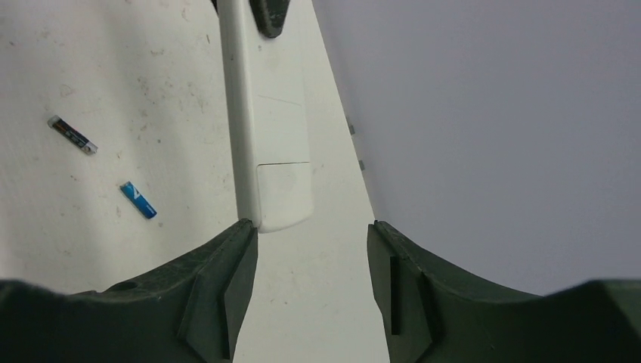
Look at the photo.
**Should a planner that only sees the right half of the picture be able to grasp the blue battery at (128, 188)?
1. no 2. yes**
1.

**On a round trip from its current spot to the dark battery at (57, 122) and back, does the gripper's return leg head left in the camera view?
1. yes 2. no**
2.

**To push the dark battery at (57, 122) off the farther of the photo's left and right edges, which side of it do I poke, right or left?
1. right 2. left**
2.

